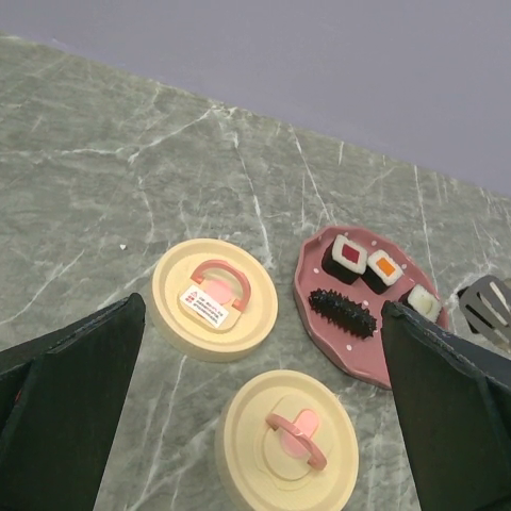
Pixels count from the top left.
Give me the range from the camera to the small white label at (x=195, y=298). In cm, please. Number only.
35.2
what's the forward distance to the pink tier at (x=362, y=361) from the fingertips along the approach axis
In cm, please. Number only.
10.0
left or right for the small white label at (x=195, y=298)
left
